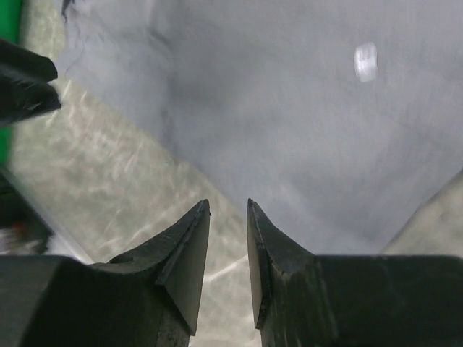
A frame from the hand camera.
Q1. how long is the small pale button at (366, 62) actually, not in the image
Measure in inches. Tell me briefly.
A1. Lengthwise, the small pale button at (366, 62) comes in at around 1.0in.

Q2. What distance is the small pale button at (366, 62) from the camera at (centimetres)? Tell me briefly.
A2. The depth of the small pale button at (366, 62) is 19.0cm.

